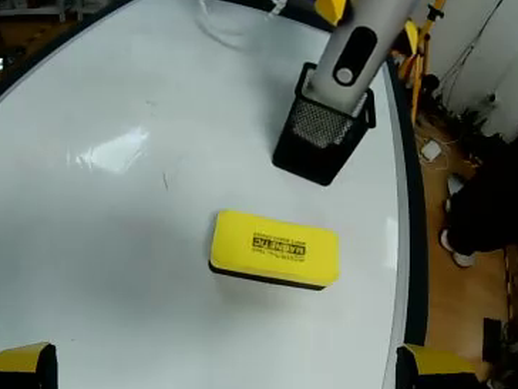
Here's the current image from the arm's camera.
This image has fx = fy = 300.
- I'm curious how wide the eraser is. [centimetres]
- 5.1 cm
- Tell me how far into the scene the eraser sits, measured from the camera. [centimetres]
- 24.3 cm
